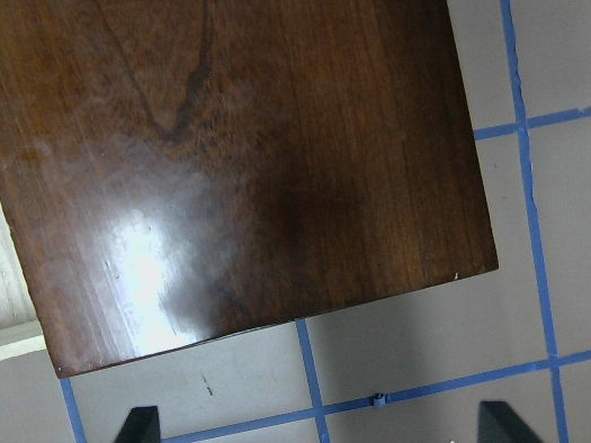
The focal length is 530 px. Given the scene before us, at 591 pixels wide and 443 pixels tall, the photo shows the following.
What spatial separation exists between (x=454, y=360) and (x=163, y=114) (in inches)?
16.02

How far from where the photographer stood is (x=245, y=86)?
10.81 inches

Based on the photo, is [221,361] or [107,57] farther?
[221,361]

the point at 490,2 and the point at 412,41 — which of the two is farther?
the point at 490,2

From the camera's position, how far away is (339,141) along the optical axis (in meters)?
0.281

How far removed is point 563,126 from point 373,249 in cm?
32.7

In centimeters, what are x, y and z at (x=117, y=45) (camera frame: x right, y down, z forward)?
(-9.2, -9.1, 26.9)

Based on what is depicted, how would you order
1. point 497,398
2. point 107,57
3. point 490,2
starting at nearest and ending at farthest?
point 107,57 → point 490,2 → point 497,398

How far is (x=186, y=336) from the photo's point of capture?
0.957 feet

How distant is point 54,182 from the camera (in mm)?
278

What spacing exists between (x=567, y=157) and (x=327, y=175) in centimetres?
34.4

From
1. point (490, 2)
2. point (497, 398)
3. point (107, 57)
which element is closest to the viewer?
point (107, 57)

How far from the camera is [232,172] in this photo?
281mm

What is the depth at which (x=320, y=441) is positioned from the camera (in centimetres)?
54.7

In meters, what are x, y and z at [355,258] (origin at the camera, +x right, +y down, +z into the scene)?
(0.033, 0.020, 0.289)

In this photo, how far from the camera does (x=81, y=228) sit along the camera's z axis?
28.2 centimetres

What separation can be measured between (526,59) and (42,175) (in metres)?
0.433

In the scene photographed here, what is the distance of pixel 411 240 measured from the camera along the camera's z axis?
0.949 feet

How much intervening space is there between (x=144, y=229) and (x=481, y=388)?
421 mm

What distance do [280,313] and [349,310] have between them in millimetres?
247

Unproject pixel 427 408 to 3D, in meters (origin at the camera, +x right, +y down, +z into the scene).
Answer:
(0.136, 0.195, 0.549)

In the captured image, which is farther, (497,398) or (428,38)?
(497,398)

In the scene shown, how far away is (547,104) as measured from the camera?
507 mm
